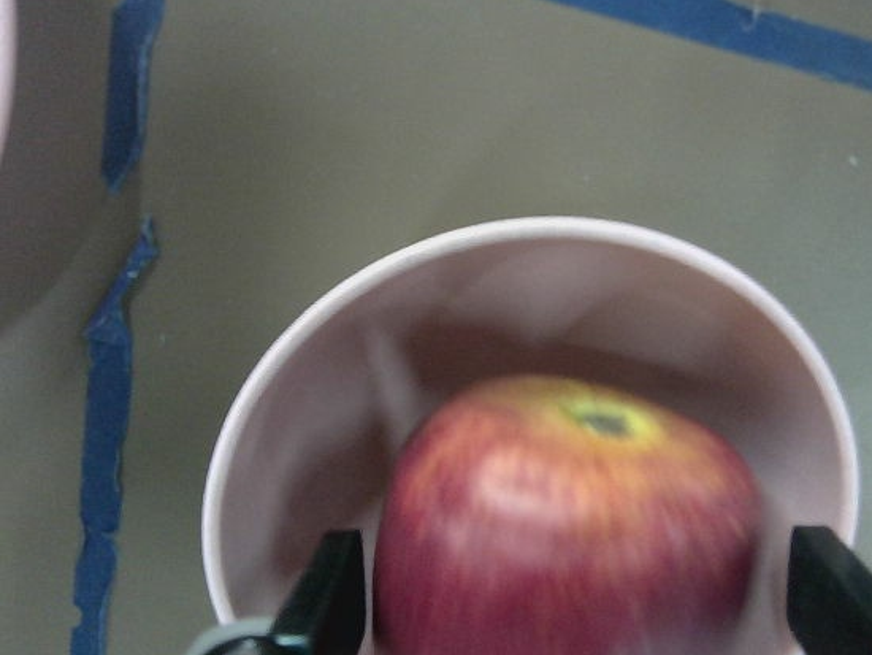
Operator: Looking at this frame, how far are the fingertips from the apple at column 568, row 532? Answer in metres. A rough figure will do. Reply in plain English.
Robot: Straight-line range from the fingertips to the apple at column 568, row 532: 0.04 metres.
